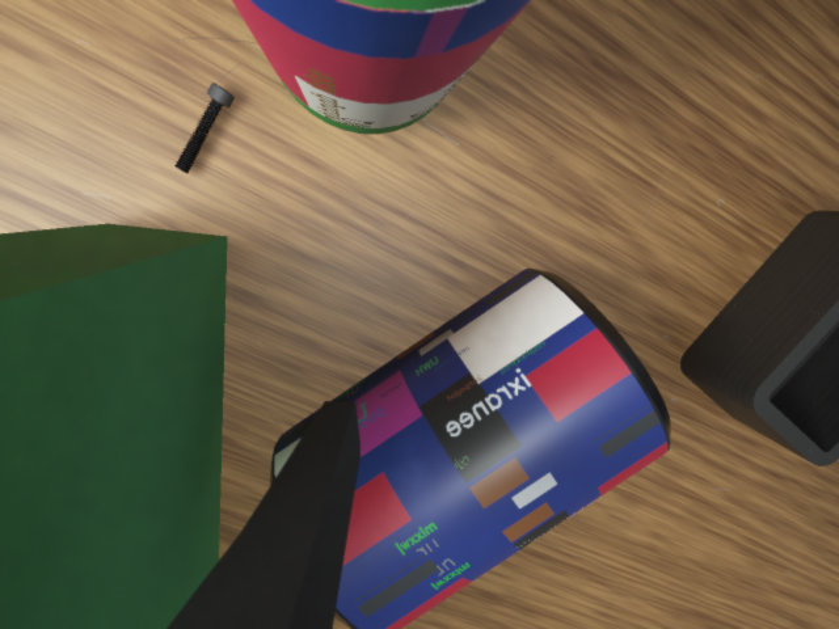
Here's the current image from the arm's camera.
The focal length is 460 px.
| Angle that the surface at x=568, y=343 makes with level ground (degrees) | 40 |
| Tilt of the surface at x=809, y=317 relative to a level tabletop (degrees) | 90 |
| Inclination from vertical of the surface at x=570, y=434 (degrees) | 81 |
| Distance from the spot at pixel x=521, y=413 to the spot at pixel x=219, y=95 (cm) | 13.6 |
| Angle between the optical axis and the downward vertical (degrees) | 16 |
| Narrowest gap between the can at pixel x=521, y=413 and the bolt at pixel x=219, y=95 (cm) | 9.2 |
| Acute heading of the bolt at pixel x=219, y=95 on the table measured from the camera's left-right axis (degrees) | 57 |
